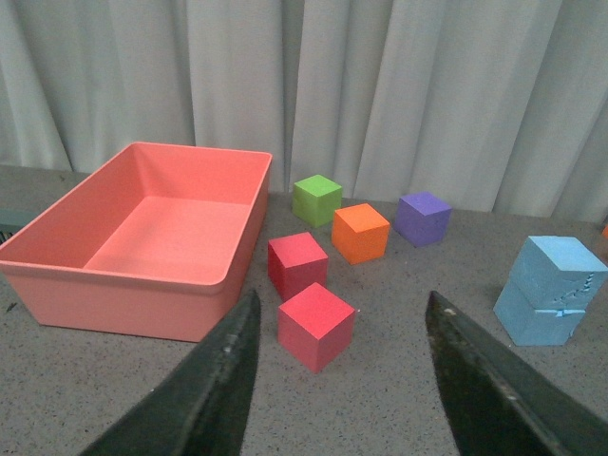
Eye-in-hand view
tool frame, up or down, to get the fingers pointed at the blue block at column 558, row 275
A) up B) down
B
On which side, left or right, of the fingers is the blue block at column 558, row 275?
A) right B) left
A
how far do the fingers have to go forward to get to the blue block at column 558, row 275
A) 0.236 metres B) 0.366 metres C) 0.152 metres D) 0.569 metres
A
